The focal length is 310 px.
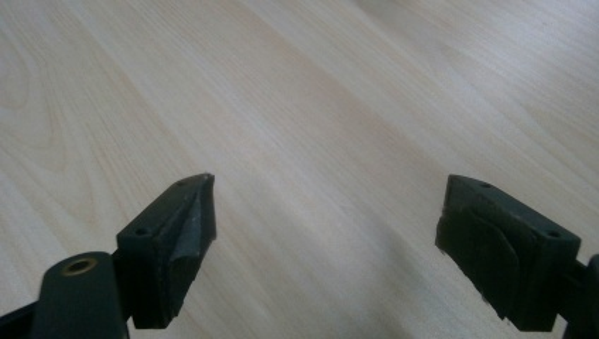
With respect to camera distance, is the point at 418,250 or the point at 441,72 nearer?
the point at 418,250

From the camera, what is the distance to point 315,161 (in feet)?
0.46

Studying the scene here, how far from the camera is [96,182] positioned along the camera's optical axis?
0.13m

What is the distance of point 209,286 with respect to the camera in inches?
4.55

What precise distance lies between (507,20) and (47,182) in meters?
0.26

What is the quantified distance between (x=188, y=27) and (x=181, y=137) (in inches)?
2.90

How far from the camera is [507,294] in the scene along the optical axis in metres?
0.07

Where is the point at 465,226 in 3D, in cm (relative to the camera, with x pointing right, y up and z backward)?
(4.6, -1.6, -8.5)

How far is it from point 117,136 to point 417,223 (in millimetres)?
140

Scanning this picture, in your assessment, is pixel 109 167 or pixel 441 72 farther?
pixel 441 72

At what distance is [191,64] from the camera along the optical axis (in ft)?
0.53

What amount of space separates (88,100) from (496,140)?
7.89 inches

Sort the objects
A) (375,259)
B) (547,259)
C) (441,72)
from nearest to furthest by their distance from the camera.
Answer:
(547,259), (375,259), (441,72)

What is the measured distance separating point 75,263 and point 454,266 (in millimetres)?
125

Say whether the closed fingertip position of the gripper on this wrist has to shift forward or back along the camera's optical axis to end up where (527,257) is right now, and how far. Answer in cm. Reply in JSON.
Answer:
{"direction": "back", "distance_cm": 4.6}

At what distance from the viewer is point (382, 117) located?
151 mm

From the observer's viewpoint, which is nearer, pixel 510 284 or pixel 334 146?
pixel 510 284

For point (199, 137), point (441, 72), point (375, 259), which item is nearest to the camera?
point (375, 259)

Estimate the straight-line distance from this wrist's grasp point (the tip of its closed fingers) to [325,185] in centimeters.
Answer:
2.2

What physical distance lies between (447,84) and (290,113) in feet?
0.28

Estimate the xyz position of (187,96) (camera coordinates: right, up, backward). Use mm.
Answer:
(-56, 36, -153)

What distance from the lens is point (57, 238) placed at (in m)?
0.12

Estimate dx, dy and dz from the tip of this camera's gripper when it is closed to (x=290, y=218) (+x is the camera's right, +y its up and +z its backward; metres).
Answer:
(-0.012, -0.014, -0.016)

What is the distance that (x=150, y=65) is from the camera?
0.528 ft

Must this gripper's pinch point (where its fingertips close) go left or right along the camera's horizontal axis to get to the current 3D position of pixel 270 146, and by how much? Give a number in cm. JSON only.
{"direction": "left", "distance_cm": 2.2}

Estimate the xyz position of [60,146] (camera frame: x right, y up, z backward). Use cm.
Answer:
(-10.9, 1.0, -13.9)

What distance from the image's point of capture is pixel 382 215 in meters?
0.13
